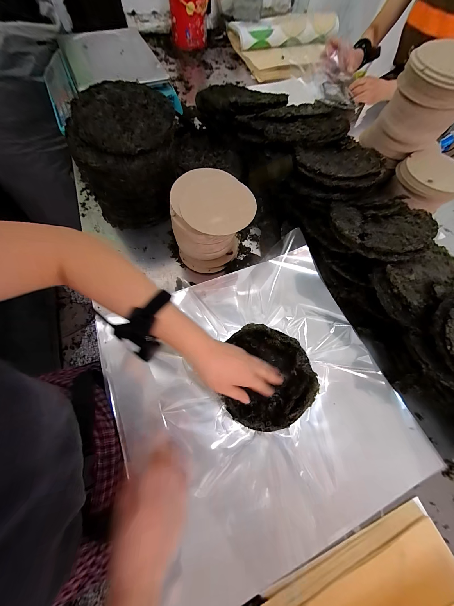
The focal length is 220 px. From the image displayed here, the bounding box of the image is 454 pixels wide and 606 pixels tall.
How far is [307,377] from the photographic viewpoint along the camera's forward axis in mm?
374

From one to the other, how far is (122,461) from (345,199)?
0.66 meters

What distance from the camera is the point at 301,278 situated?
20.57 inches

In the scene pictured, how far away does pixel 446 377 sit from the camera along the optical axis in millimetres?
381

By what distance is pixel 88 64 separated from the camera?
1.967ft

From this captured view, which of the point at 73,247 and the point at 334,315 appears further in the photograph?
the point at 334,315

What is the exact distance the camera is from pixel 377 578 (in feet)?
1.06

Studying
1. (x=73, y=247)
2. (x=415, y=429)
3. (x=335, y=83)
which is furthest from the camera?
(x=335, y=83)

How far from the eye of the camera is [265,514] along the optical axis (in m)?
0.34

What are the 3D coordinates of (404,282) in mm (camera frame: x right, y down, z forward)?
(331, -39, 414)

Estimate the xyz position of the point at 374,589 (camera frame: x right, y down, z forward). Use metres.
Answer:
(0.209, 0.405, 0.313)

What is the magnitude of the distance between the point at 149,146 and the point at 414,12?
1.10 metres

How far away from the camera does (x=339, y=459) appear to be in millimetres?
373

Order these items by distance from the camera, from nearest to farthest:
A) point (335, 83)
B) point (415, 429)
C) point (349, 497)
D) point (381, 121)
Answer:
point (349, 497) < point (415, 429) < point (381, 121) < point (335, 83)

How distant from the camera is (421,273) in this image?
16.92 inches

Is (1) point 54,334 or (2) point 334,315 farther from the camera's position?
(1) point 54,334

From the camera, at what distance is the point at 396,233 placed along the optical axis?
0.43 metres

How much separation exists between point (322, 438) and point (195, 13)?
157.1 cm

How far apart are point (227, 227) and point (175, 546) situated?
0.45 meters

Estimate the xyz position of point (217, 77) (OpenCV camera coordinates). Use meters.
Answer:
(-0.043, -0.964, 0.949)

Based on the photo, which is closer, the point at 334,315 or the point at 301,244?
the point at 334,315

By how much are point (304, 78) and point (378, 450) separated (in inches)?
47.81

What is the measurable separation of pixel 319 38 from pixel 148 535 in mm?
1780
